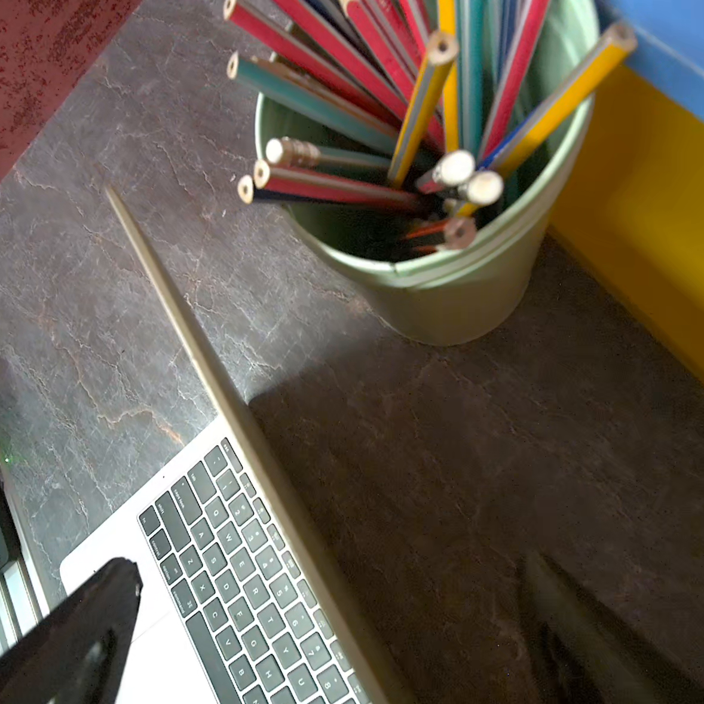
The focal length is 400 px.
What is the two-direction offset between the gripper axis and the keyboard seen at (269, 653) (centimetres)? Reply in plain English.

The lateral and vertical move bringing the gripper in line with the keyboard is 3.5 centimetres to the left and 20.1 centimetres down.

What forward advance puts the fingertips level with the keyboard (centimetres)? Reply in plain English.

Ignoring sideways offset, the keyboard is ahead of the fingertips along the gripper's pointing direction by 9.3 centimetres.

